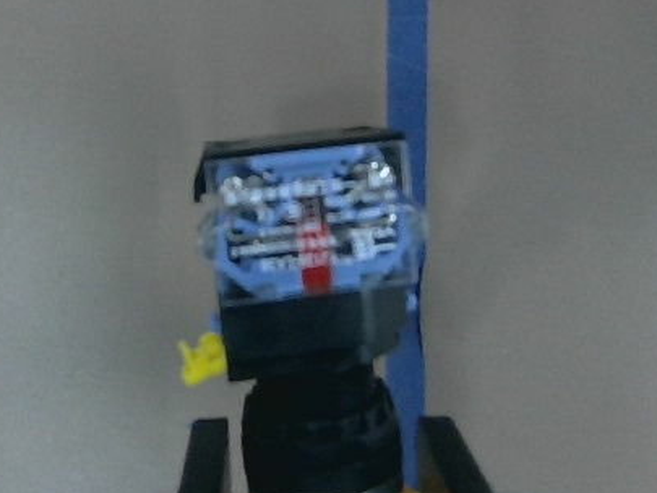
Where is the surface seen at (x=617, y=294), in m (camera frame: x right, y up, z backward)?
(0.074, -0.012, -0.201)

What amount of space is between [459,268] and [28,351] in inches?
4.36

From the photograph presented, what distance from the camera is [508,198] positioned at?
19.4cm

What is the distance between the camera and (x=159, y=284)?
187 millimetres

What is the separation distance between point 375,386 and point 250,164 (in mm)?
44

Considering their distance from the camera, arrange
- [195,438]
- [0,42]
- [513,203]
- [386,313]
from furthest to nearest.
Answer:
[513,203]
[0,42]
[195,438]
[386,313]

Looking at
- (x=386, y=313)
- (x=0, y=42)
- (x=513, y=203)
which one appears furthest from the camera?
(x=513, y=203)

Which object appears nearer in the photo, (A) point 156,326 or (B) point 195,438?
(B) point 195,438

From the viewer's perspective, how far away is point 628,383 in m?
0.205

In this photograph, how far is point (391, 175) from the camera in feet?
0.416

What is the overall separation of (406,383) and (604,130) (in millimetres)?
81

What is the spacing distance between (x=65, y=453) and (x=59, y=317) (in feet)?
0.116

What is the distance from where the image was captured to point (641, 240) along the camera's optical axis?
200 mm

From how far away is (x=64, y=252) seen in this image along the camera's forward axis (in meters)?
0.183

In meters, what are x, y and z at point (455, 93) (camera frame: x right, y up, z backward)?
(0.031, 0.038, -0.189)

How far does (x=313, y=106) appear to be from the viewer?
0.185 m

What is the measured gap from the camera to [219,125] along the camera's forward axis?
0.183m

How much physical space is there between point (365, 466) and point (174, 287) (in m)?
0.078

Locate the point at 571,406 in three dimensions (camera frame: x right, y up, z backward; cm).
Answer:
(6.3, -4.1, -20.4)

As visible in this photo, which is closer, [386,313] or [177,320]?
[386,313]

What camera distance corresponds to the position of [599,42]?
19.1cm

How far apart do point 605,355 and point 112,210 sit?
0.131 metres
